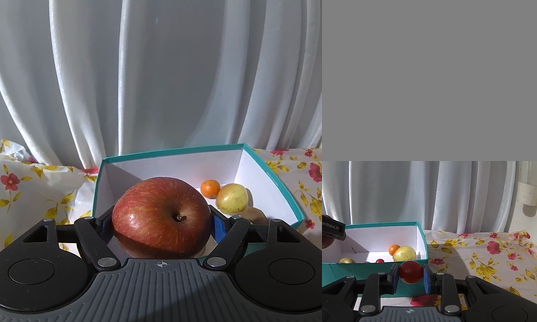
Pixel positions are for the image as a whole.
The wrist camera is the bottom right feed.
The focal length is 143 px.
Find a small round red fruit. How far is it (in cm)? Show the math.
Location: (410, 272)
Edge pixels: (411, 260), (411, 284)
Apparent span = 284 - 260 = 24 px
True span: about 2.2 cm
Depth = focal length * true span / apparent span = 143 * 2.2 / 24 = 13.1 cm
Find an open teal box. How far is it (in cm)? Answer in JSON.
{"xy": [370, 268], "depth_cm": 26.7}
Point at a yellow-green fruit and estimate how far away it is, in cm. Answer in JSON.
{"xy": [404, 254], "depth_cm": 39.5}
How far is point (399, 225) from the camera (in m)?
0.45
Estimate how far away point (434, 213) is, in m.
0.58
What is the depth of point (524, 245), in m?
0.45
